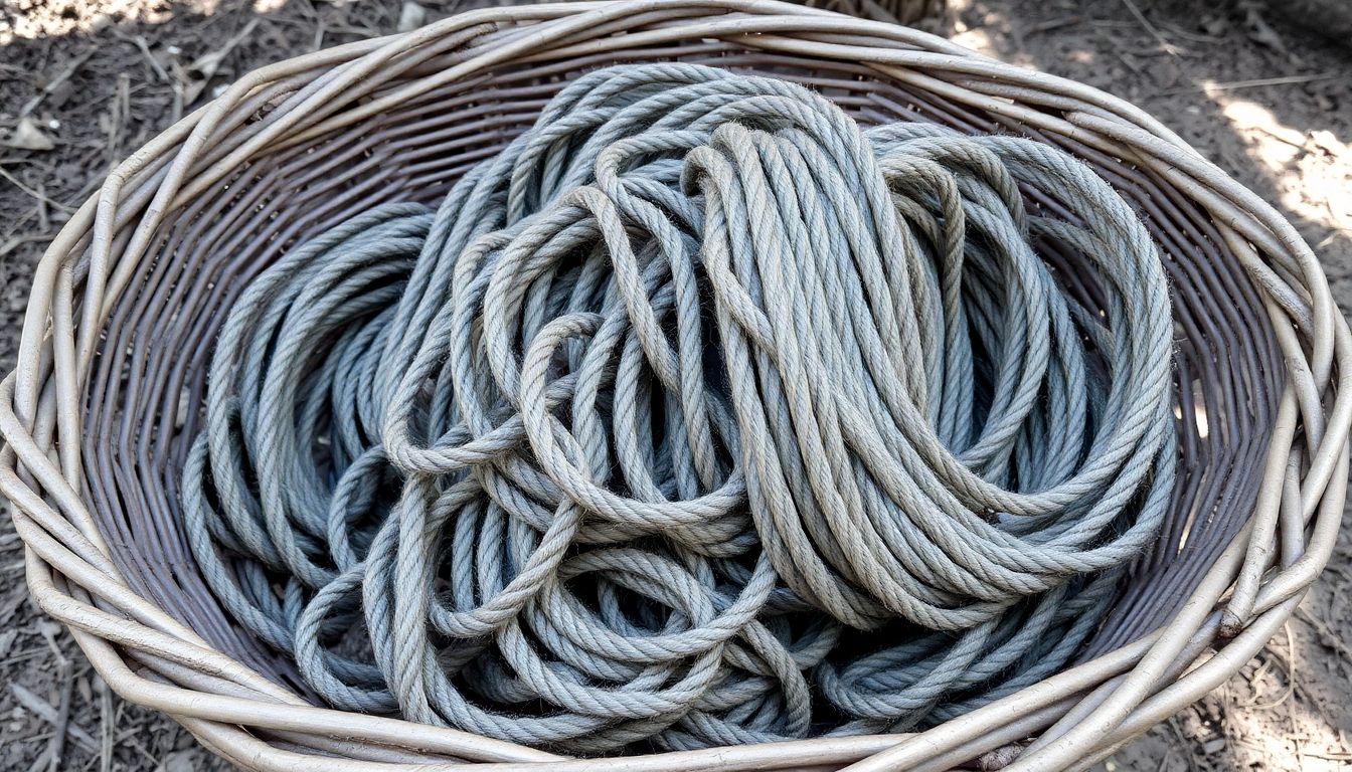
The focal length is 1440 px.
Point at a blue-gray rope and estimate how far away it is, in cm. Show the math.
Location: (691, 429)
Opposite edges: (184, 483), (1164, 375)
Span in pixels = √((1164 - 184)² + (483 - 375)²) = 986 px
True span ≈ 45.0 cm
Distance = focal length × true span / span in pixels = 1440 × 45.0 / 986 = 65.7 cm
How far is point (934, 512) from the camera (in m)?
0.618
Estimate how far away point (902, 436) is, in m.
0.623
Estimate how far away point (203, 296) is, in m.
0.738
